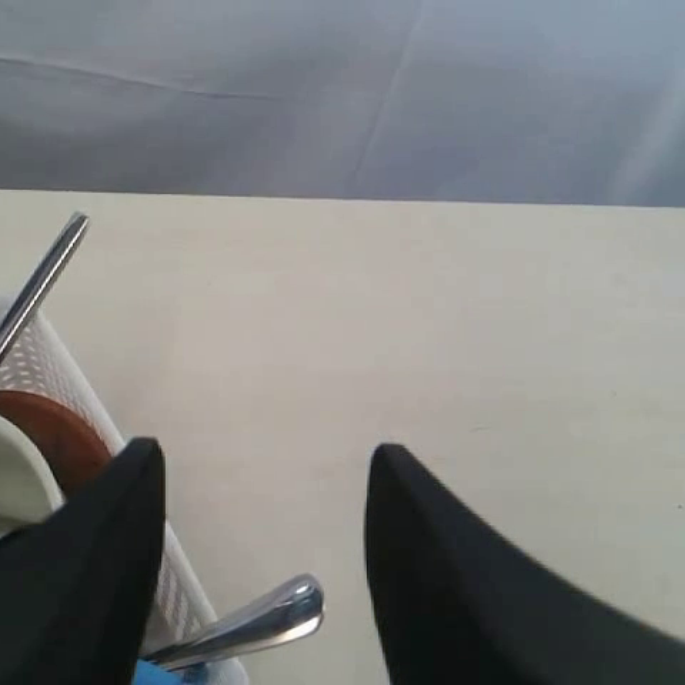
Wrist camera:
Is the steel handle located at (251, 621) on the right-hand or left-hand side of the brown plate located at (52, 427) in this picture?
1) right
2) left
1
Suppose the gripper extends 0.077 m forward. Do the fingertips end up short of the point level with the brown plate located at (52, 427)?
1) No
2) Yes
2
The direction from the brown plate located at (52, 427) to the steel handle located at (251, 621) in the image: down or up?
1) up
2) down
2
